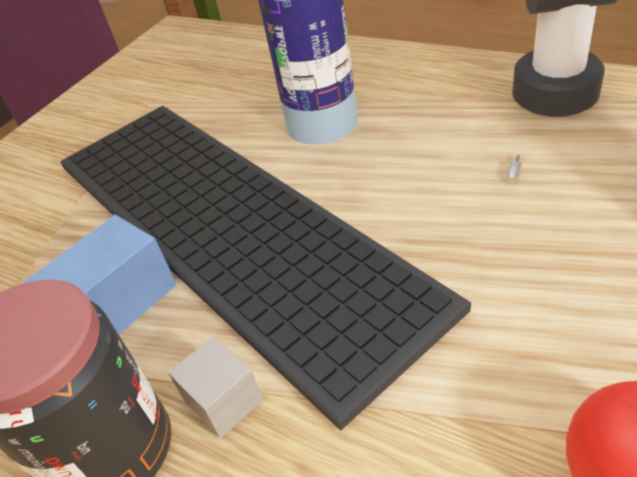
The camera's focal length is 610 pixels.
Prompt: Distance of point (82, 371) from the lens? Use a full sentence.
Response: The camera is separated from point (82, 371) by 31.4 cm.

Prompt: How far does the camera sit from point (326, 56)? Use a full sentence.
Response: The distance between the camera and point (326, 56) comes out to 55.4 cm.

Prompt: Which is farther from the spot the photo was taken from, the keyboard at (271, 261) or the block at (216, 386)? Use a full sentence.
Response: Seen from the camera, of the keyboard at (271, 261) and the block at (216, 386) the further one is the keyboard.

Prompt: Is the distance from the camera to point (404, 362) greater than the distance to point (208, 135)?
Response: No.

Prompt: If I'm looking through this camera, how far away is the plug at (513, 170)? Use a full sentence.
Response: From where the picture was taken, the plug at (513, 170) is about 53.1 cm away.

Prompt: Pick the nearer of point (225, 155) and point (135, 399). Use a full sentence.
Response: The nearer to the camera, of point (225, 155) and point (135, 399), is point (135, 399).

Prompt: Camera distance of point (53, 220)? Use a full sentence.
Response: Point (53, 220) appears at a camera distance of 59.7 cm.

